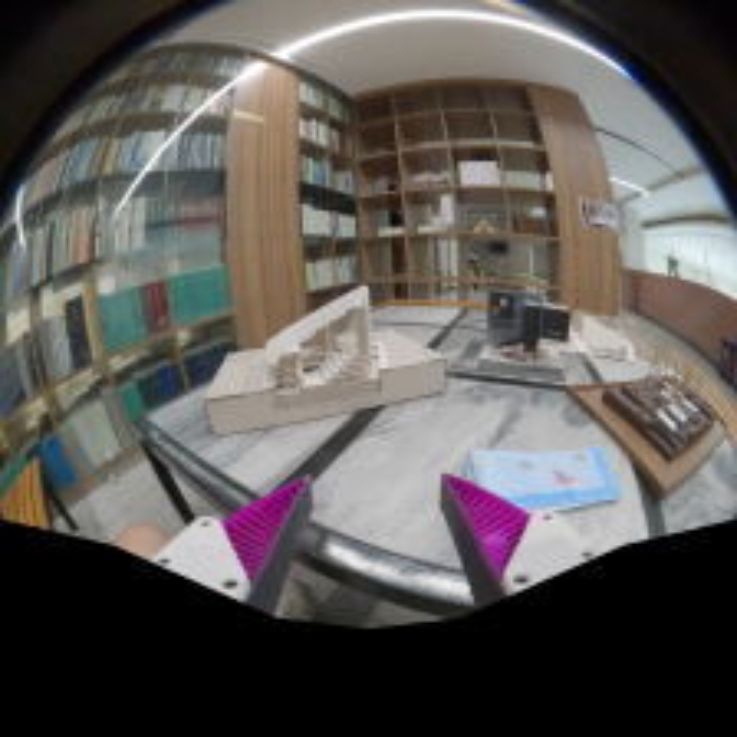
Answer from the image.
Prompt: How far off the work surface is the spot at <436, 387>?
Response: 0.019 m

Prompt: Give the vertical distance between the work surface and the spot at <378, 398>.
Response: 0.019 m

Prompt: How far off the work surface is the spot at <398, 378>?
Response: 0.057 m

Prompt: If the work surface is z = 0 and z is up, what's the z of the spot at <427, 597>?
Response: 0.000 m

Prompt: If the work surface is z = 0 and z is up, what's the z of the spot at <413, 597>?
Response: 0.000 m

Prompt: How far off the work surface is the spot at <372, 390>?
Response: 0.042 m

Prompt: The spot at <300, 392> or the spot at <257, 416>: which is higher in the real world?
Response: the spot at <300, 392>

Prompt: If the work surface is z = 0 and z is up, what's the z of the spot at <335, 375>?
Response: 0.089 m

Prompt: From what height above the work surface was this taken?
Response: 0.308 m

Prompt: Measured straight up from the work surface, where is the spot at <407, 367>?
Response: 0.081 m

